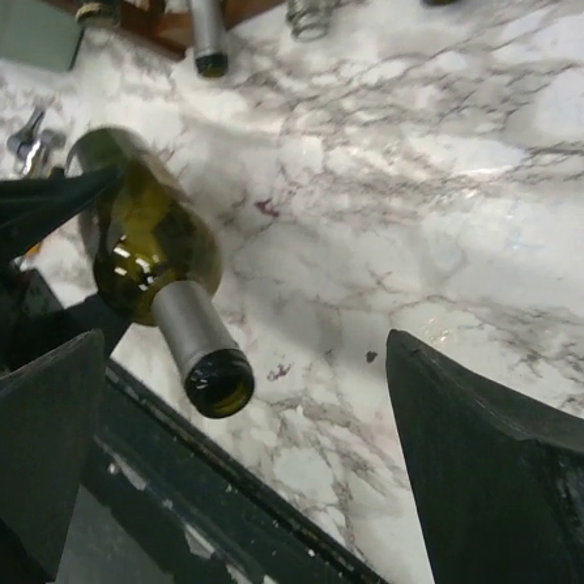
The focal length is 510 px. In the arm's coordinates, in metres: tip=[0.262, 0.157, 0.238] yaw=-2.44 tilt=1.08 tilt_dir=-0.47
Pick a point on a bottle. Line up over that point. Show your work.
Bottle: pixel (154, 243)
Spot straight below the gripper: (463, 322)
Error right in the image ~ -0.107 m
Error up in the image ~ 0.045 m
Image right, in the arm's axes = (cos(yaw), sin(yaw)) = (cos(-2.44), sin(-2.44)) = (-0.764, -0.645)
Image up, in the arm's axes = (-sin(yaw), cos(yaw)) = (0.645, -0.764)
Move = error right * image right + error up * image up = -0.107 * (-0.764, -0.645) + 0.045 * (0.645, -0.764) = (0.111, 0.035) m
Target = tip + move = (0.262, 0.157) + (0.111, 0.035) = (0.373, 0.192) m
Length of the move = sqrt(0.111**2 + 0.035**2) = 0.116 m
Lined up already (within 0.02 m)? 0.116 >= 0.02, so no
